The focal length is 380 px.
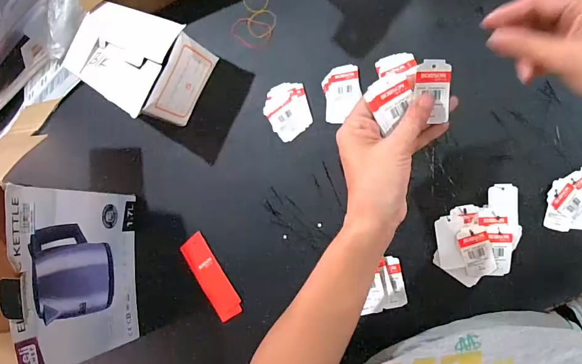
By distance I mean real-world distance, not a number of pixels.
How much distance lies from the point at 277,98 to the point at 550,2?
1.044 ft

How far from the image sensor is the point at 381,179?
0.922ft

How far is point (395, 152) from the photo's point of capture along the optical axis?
284mm

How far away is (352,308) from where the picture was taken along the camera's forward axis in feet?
1.03

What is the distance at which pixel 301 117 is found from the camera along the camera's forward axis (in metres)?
0.44

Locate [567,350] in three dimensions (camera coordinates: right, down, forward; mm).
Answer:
(179, 117, 188)

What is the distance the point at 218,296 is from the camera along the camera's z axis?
1.498ft

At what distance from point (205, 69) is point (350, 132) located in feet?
0.85

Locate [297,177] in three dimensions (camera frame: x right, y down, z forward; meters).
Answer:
(0.007, -0.005, 0.437)

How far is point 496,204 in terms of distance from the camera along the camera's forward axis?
0.35 m

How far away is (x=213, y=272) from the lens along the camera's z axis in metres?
0.46

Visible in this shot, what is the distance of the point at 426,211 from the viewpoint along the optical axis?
1.259ft

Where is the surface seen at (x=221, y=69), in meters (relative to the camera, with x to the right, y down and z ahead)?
(-0.100, -0.147, 0.492)

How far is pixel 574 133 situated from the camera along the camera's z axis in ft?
1.07
